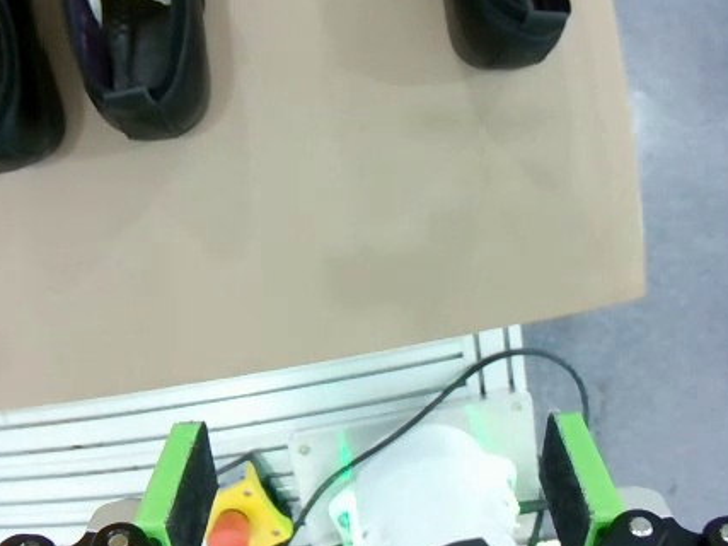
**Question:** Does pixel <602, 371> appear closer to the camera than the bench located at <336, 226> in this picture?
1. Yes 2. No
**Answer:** 2

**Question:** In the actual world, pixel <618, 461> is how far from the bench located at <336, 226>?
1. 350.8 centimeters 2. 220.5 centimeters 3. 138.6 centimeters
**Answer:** 3

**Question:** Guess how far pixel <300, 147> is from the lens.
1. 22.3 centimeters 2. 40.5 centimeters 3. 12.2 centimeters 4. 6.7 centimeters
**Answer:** 2

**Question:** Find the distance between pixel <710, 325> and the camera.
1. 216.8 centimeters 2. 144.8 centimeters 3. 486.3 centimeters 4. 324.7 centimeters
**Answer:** 2

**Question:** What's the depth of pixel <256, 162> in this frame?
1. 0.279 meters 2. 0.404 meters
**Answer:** 2

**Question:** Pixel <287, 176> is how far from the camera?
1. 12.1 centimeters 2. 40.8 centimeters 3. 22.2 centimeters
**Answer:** 2

